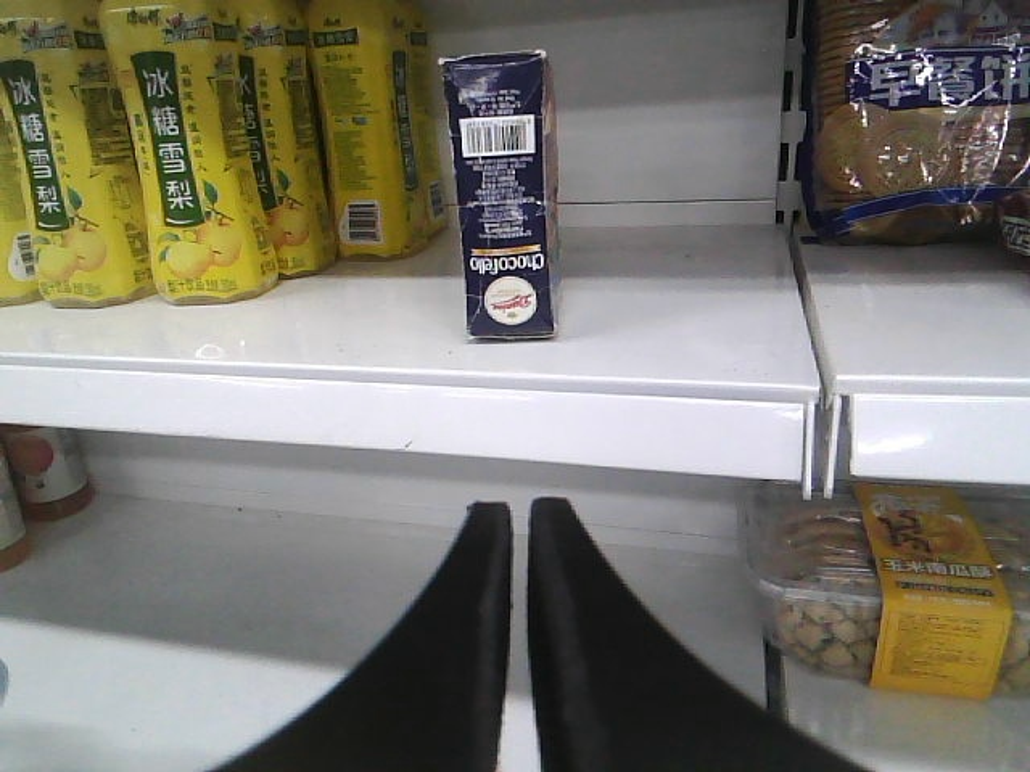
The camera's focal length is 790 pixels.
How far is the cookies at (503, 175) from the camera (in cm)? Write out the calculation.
Actual span ≈ 12.2 cm
Opposite edges: (495, 53), (516, 340)
Apparent span = √((516 - 495)² + (340 - 53)²) = 288 px
Depth = focal length × actual span / apparent span = 790 × 12.2 / 288 = 33.5 cm
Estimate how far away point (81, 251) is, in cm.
46.2
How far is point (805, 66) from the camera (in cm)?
52.5
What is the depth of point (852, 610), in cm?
52.3
